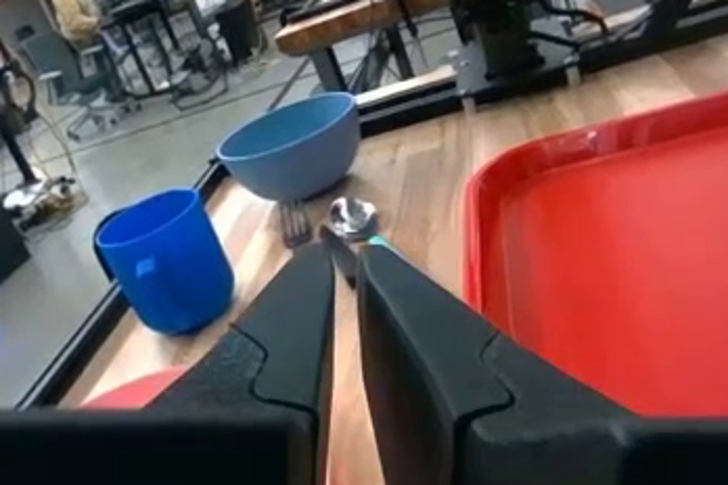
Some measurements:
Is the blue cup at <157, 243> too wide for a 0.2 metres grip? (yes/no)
No.

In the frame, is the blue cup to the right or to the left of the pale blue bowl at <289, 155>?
Left.

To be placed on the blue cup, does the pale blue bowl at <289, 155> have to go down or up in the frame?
Down.

